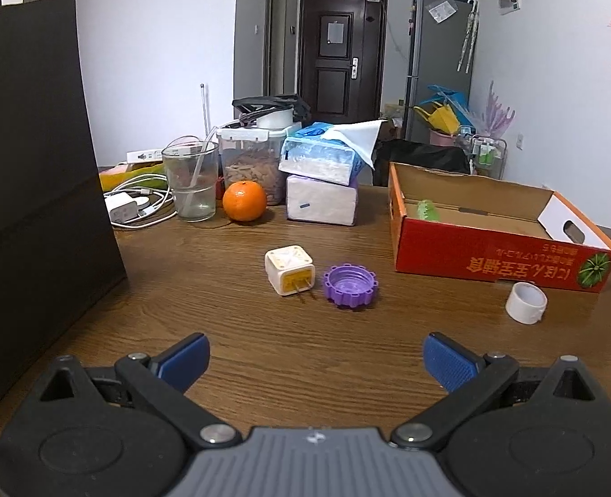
Q1. what is distance of the surface at (466,366) to the camera
a. 9.8 cm
b. 20.2 cm
c. 14.1 cm
A1. a

Q2. Where along the depth axis is the surface at (345,169), counting from the camera?
a. 24.5 cm
b. 44.1 cm
A2. b

Q3. farther from camera: the surface at (450,246) or the surface at (316,84)?
a. the surface at (316,84)
b. the surface at (450,246)
A3. a

Q4. Which object has the greater depth, the surface at (323,107) or the surface at (279,278)?
a. the surface at (323,107)
b. the surface at (279,278)
A4. a

Q5. How far from the camera would you say the surface at (218,73) is?
a. 117.8 cm
b. 241.2 cm
A5. b

